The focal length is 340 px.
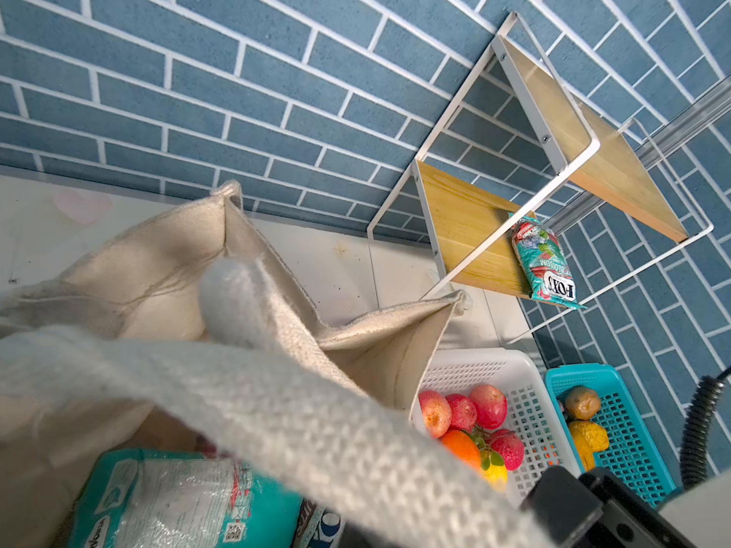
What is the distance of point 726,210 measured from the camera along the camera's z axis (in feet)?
1.83

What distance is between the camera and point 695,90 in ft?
1.88

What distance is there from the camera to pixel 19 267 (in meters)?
0.37

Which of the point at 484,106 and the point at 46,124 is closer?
the point at 46,124

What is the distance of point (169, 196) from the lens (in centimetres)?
50.6

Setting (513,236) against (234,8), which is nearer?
(234,8)

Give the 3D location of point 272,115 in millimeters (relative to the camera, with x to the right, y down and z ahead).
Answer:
(-114, -180, 444)

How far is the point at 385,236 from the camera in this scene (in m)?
0.69

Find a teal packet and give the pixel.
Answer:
(173,510)

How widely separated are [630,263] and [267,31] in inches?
29.25

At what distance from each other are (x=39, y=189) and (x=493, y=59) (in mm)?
558

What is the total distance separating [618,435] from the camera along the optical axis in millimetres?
626

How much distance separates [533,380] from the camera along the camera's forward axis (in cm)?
50.6

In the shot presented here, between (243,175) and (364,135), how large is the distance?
18.1cm

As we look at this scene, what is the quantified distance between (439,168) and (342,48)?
0.24 metres

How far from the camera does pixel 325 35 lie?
1.262ft

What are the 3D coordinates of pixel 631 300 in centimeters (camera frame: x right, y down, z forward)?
(54.4, 5.1, 66.3)

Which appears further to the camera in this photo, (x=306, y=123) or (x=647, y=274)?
(x=647, y=274)
